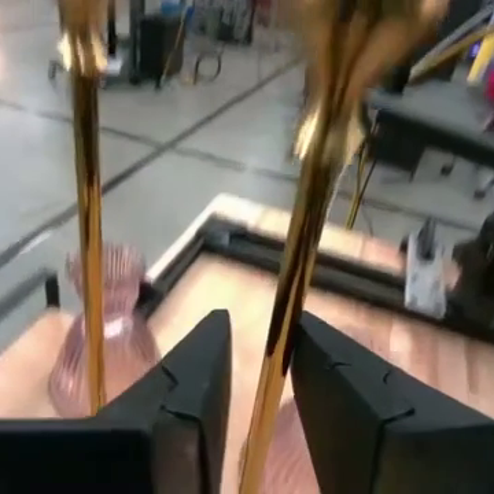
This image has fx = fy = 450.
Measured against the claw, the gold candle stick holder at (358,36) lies right.
